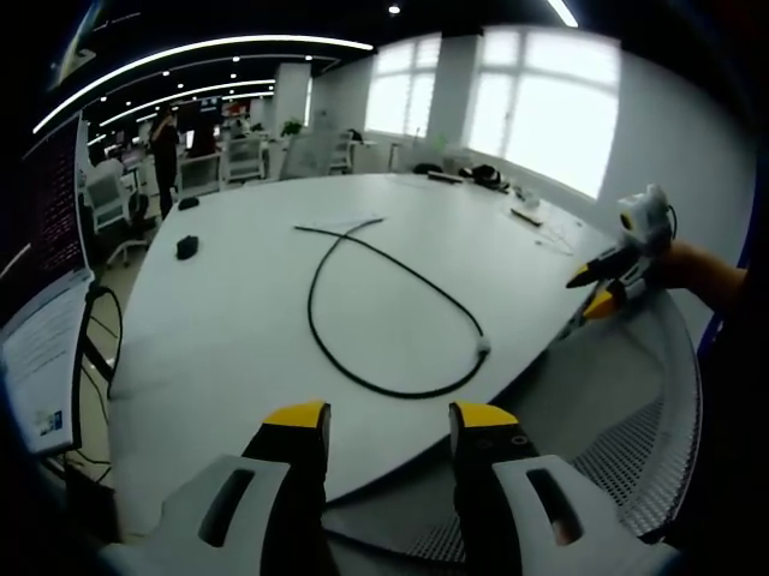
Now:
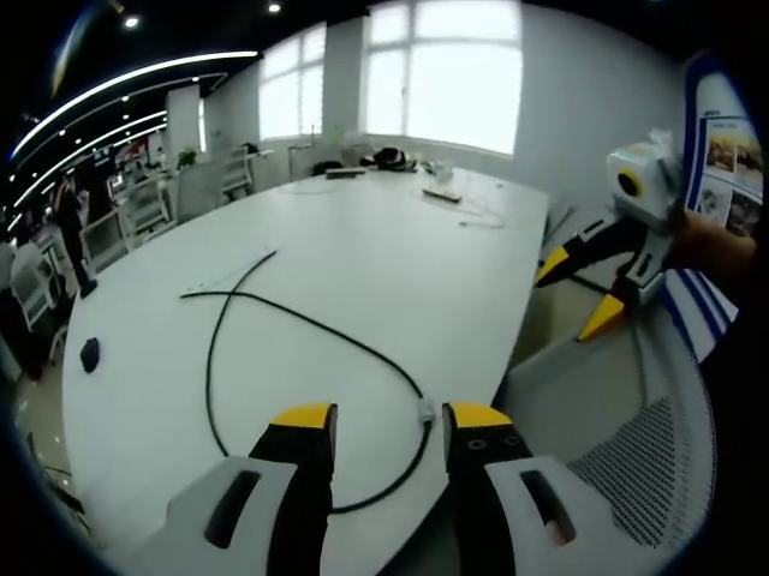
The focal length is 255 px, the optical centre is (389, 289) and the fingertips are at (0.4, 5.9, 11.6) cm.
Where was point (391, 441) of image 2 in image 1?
[447, 359]
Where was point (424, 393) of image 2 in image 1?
[485, 333]
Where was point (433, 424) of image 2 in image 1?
[488, 354]
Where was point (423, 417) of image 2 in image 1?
[481, 347]
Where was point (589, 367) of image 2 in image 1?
[607, 346]
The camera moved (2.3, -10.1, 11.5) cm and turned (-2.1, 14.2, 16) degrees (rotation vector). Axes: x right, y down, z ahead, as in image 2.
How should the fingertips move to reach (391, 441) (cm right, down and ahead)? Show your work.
In image 1: (447, 359)
Lens distortion: too large to triangulate
Estimated depth ~ 25.7 cm
Right of the camera ~ 0.2 cm
Down from the camera ~ 17.5 cm
Offset = (right, down, depth) - fingertips = (0.2, 17.5, 25.7) - (0.4, 5.9, 11.6) = (-0.2, 11.6, 14.1) cm
Between the fingers? no
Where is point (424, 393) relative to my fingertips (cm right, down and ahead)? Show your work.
In image 1: (485, 333)
Lens distortion: small
With the camera's turn undone = (485, 333) rotated by (2.1, -14.2, -16) degrees = (425, 303)
Parallax in y = 303 - 393 = -90 px
Pixels from centre = 303 - 289 = 14 px
Depth = (focal length * move down - pixels from centre * move ahead) / parallax = (255 * (-10.1) - 14 * 11.5) / (-90) = (-2575.5 - 161) / (-90) = -2736.5 / (-90) = 30.4 cm
Right of the camera ~ 4.5 cm
Down from the camera ~ 13.2 cm
Offset = (right, down, depth) - fingertips = (4.5, 13.2, 30.4) - (0.4, 5.9, 11.6) = (4.1, 7.3, 18.8) cm
Between the fingers? no
